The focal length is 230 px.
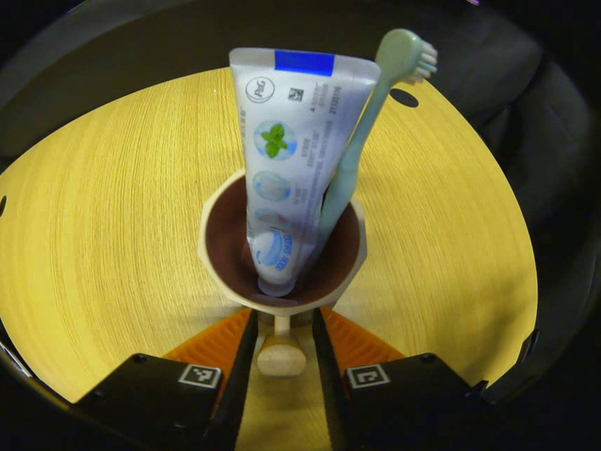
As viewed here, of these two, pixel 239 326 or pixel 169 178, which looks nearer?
pixel 239 326

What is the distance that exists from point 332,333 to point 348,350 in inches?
0.73

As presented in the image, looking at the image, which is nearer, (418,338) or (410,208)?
(418,338)

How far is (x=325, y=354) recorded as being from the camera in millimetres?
86

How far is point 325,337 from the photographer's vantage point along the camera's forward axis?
0.101 m

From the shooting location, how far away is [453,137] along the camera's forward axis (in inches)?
10.92

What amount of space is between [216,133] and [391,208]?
219 millimetres

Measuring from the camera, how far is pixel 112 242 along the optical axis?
18.1 centimetres

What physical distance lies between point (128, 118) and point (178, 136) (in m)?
0.119

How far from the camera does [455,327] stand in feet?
0.621

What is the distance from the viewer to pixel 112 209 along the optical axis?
18.9cm

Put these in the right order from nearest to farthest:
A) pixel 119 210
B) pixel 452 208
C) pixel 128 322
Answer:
pixel 128 322 < pixel 119 210 < pixel 452 208

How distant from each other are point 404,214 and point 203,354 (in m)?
0.231

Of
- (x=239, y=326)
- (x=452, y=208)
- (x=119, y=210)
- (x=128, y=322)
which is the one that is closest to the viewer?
(x=239, y=326)

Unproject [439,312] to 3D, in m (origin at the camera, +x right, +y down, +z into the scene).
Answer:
(0.155, 0.110, 0.195)

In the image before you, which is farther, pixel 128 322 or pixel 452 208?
pixel 452 208

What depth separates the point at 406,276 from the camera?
20.1 cm

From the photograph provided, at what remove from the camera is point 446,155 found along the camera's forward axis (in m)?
0.263

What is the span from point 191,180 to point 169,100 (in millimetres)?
168

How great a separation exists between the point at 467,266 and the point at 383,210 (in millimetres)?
140

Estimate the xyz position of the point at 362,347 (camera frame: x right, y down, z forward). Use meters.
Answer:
(0.029, 0.065, 0.087)

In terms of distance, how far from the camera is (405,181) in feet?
0.784

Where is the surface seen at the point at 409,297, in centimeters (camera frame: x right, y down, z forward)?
(11.0, 8.2, 19.4)
